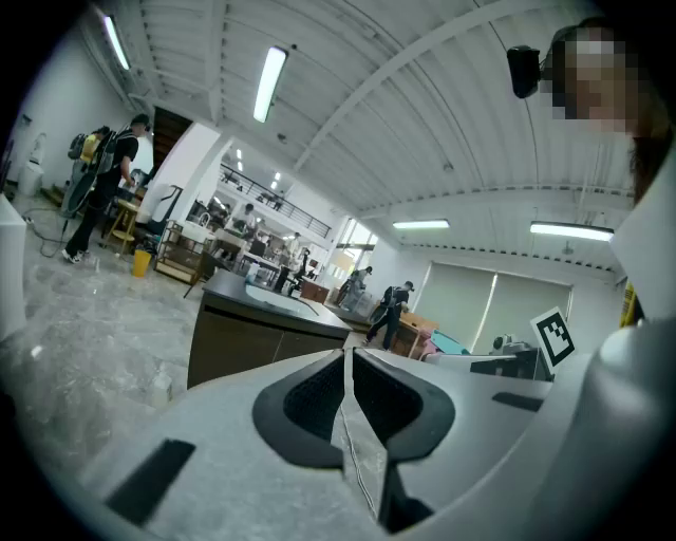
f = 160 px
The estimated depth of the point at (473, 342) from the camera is 9.3 feet.
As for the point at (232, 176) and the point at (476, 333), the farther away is the point at (232, 176).
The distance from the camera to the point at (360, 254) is 17.9 feet.
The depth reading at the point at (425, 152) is 5.4 feet.
